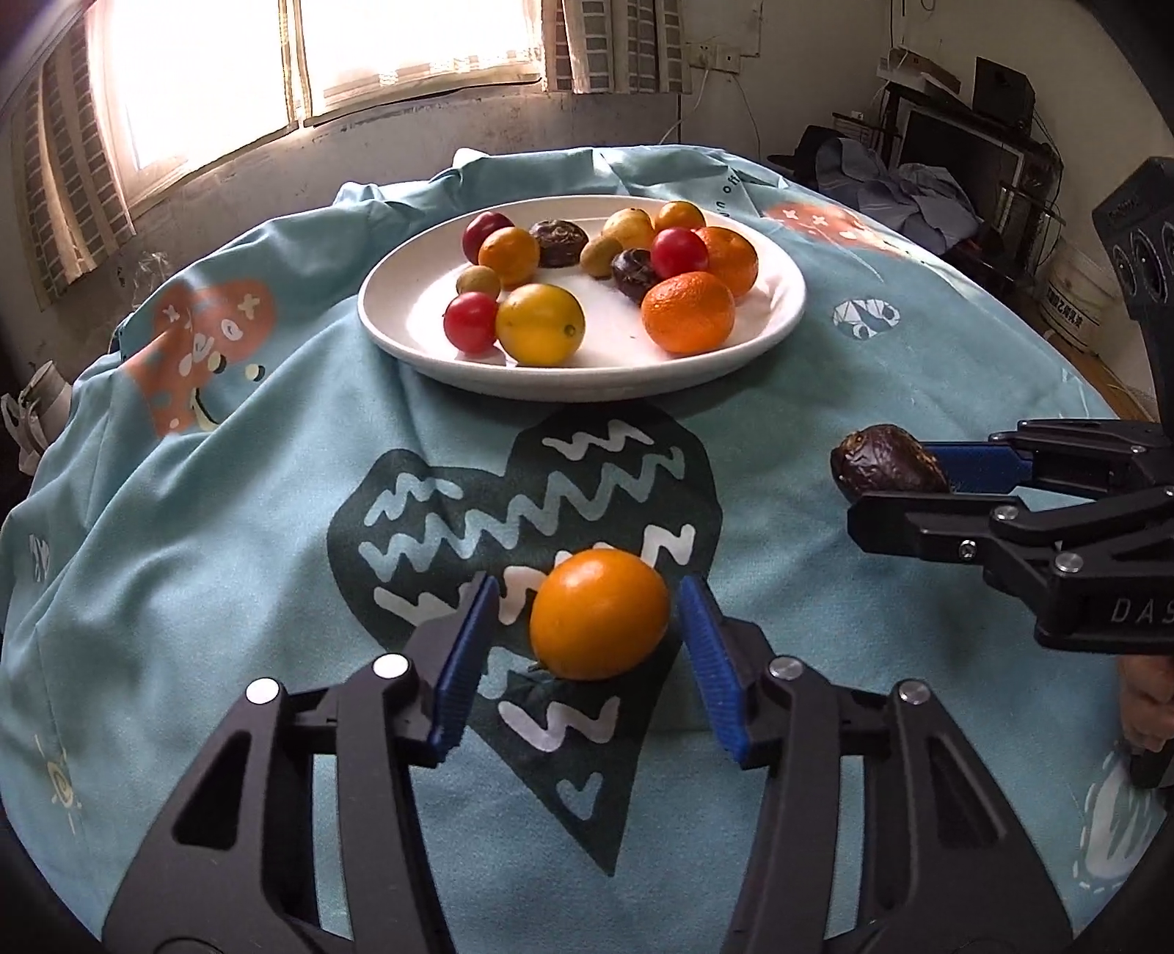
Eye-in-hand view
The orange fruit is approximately 38 mm in width.
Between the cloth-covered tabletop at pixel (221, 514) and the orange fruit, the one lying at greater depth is the cloth-covered tabletop.
